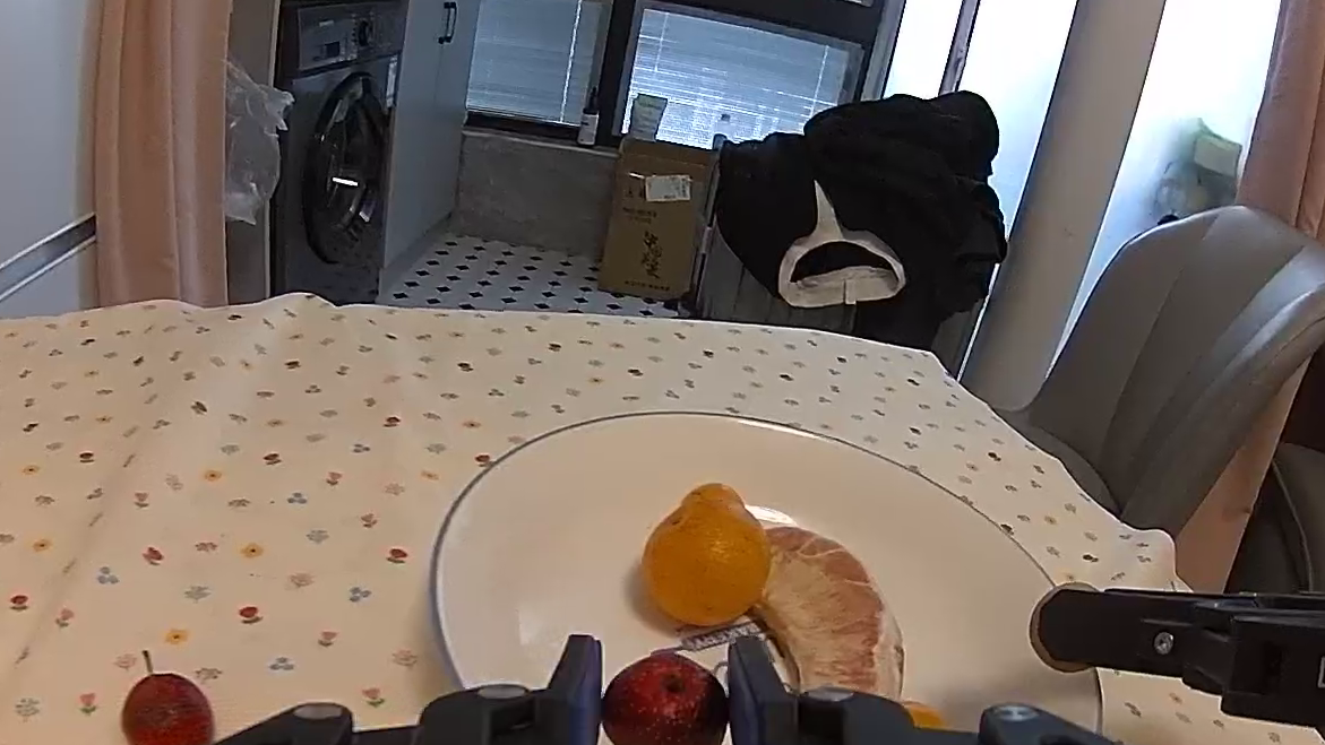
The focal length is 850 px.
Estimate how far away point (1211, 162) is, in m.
1.071
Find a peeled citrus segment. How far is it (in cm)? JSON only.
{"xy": [837, 624], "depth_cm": 26.2}
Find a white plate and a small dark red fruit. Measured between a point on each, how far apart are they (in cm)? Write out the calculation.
White plate: at (543, 539), depth ≈ 27.2 cm
Small dark red fruit: at (664, 711), depth ≈ 12.7 cm
Difference in the image plane ≈ 4.2 cm
Depth difference = 27.2 − 12.7 = 14.5 cm
Distance = √(difference in the image plane² + depth difference²) = √(4.2² + 14.5²) = 15.1 cm
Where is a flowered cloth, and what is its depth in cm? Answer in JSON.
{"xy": [113, 471], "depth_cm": 28.1}
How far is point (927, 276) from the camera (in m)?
1.138
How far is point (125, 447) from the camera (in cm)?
29.4
